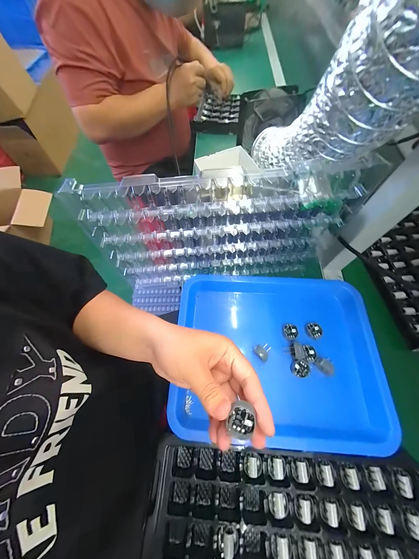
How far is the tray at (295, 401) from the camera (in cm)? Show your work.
Opposite edges: (167, 415), (398, 415)
True size ≈ 40.1 cm
Size in the image = 398 - 167 = 231 px
Focal length ≈ 200 px
Distance from the camera = focal length × true size / size in the image = 200 × 40.1 / 231 = 34.7 cm
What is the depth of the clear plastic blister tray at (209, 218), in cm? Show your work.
Opposite edges: (64, 206), (364, 190)
True size ≈ 48.6 cm
Size in the image = √((364 - 64)² + (206 - 190)²) = 300 px
Distance from the camera = focal length × true size / size in the image = 200 × 48.6 / 300 = 32.4 cm
